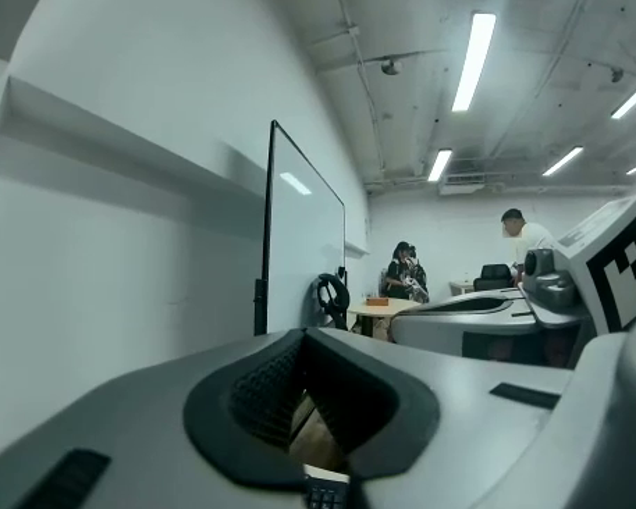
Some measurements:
**Of the surface at column 263, row 123 and the surface at column 455, row 230, is the latter farther from the camera?**
yep

**What's the range from the camera to the surface at column 436, row 117? Round it.**
278 cm

**Is the distance from the camera to the surface at column 227, row 263 smaller than the distance from the camera to the surface at column 203, row 53?**
nope

**Check which of the surface at column 344, row 95 and the surface at column 245, row 81 is farther from the camera.**
the surface at column 344, row 95

**Using depth, how far is the surface at column 436, row 117 from the surface at column 245, row 81? Round it.**
339 cm

